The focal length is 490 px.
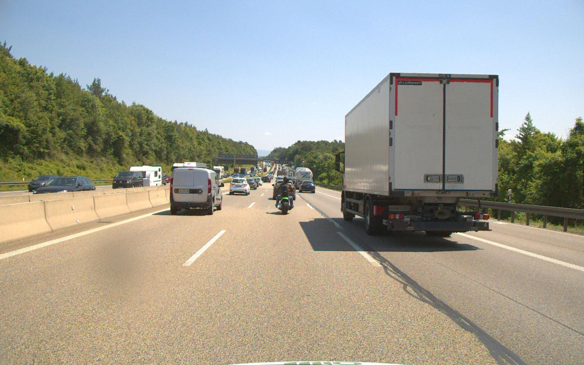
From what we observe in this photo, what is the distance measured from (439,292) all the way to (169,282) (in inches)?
154

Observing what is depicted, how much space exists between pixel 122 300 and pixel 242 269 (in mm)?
2506

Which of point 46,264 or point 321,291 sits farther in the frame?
point 46,264

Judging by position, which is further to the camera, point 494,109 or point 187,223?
point 187,223

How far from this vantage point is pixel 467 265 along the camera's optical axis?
9.00m

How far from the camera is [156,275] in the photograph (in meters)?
7.67

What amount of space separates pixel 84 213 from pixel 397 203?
32.0ft

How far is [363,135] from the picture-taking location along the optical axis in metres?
15.3

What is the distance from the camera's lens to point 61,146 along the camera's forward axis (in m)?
76.8

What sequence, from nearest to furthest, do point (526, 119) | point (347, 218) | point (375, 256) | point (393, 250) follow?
point (375, 256) < point (393, 250) < point (347, 218) < point (526, 119)

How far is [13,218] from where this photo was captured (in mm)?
11453

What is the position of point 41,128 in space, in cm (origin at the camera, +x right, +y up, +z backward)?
(-3452, 655, -6646)

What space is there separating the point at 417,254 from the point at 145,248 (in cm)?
580

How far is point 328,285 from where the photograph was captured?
23.5 feet

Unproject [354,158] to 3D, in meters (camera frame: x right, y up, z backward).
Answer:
(1.97, 0.67, -16.77)

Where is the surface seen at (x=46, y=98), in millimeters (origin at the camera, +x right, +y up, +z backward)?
(-37495, 11563, -73415)

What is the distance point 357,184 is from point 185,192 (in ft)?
23.9

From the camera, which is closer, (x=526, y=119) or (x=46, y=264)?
(x=46, y=264)

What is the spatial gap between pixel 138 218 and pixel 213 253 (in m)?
8.92

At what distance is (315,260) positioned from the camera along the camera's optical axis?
9.42 m

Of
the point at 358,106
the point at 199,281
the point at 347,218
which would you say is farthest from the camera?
the point at 347,218

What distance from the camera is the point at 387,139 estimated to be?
11.8 metres

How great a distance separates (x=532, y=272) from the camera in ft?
27.5
